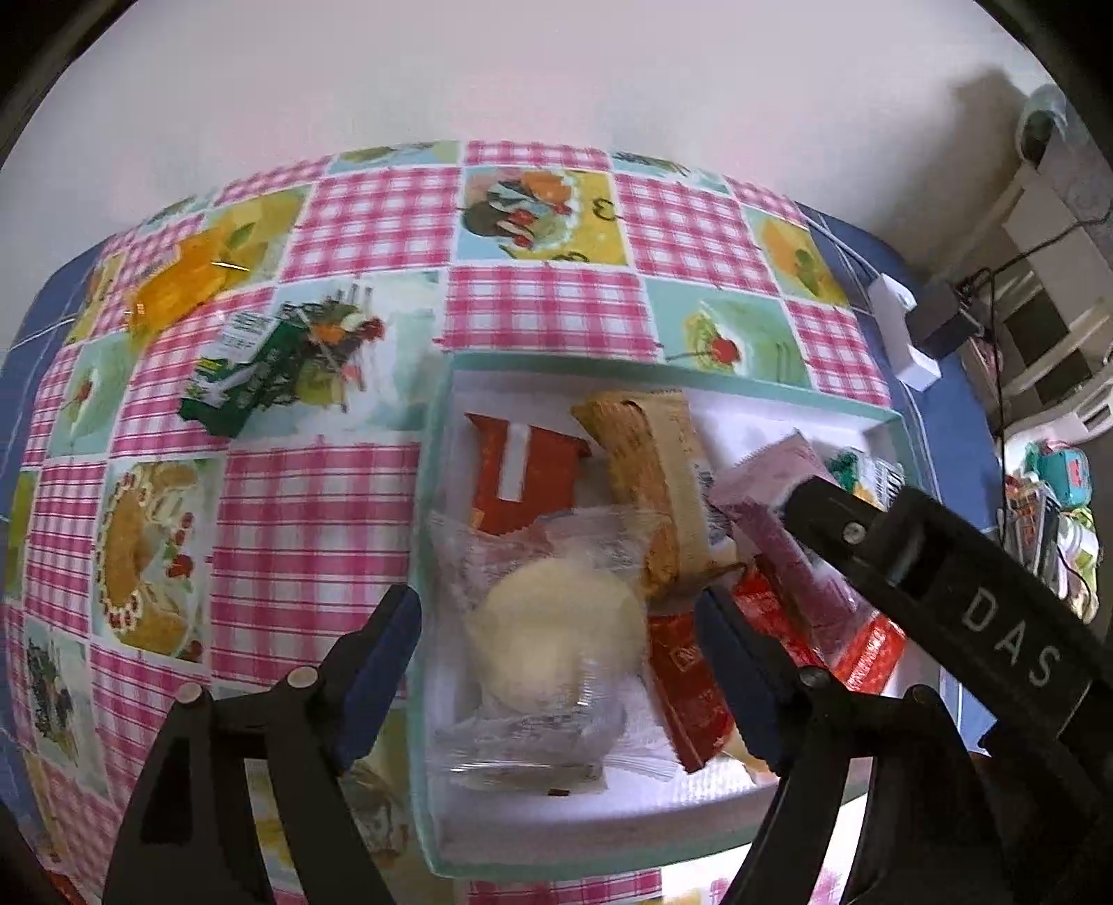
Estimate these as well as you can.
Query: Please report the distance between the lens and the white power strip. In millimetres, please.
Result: Roughly 285 mm
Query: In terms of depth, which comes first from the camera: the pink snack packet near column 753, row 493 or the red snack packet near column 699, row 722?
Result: The red snack packet
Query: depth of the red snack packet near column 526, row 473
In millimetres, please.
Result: Roughly 175 mm
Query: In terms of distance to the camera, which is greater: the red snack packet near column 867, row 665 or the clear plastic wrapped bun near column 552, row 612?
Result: The red snack packet
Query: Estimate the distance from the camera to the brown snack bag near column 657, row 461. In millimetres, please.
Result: Roughly 165 mm
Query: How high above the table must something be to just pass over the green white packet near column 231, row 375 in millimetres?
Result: Roughly 26 mm
